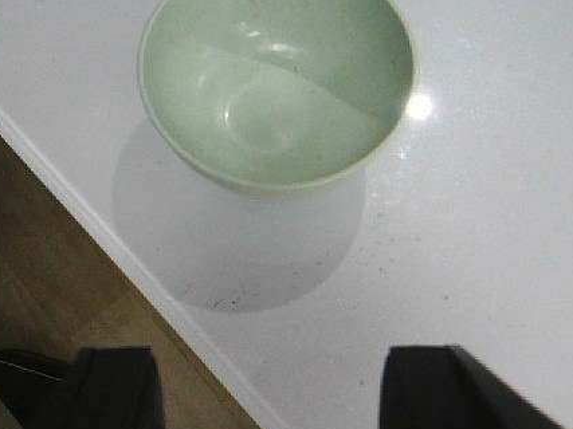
Q1. Point (118, 240) and point (116, 406): which of them is farther from the lens?
A1. Point (118, 240).

Q2. Distance of point (278, 229) from the lens in cm?
A2. 35.1 centimeters.

Q3. Depth reading at point (251, 381) in cm?
A3. 32.3 centimeters.

